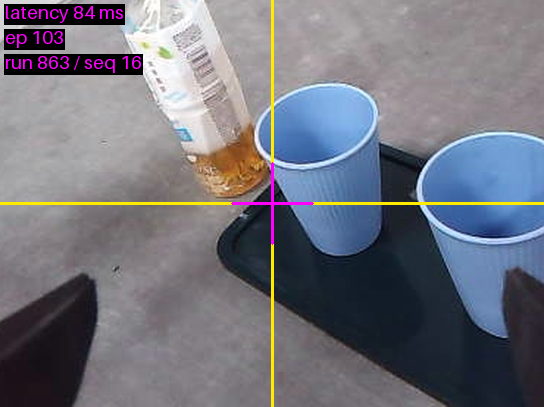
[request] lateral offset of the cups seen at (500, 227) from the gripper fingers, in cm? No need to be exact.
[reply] Right: 13 cm
